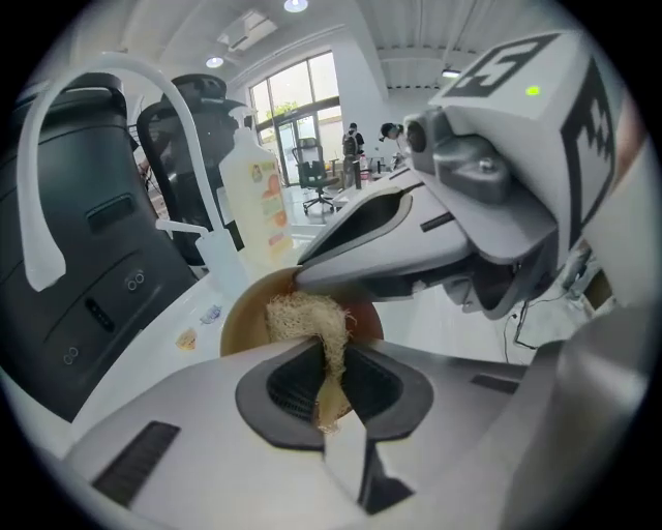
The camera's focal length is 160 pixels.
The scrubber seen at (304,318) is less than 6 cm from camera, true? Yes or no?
No
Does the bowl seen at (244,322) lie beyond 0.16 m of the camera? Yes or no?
No
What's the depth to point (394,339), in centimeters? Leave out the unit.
17.0
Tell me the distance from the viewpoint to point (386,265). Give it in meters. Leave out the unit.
0.078
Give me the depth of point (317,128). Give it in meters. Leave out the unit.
3.860
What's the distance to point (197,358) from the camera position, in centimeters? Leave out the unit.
15.9
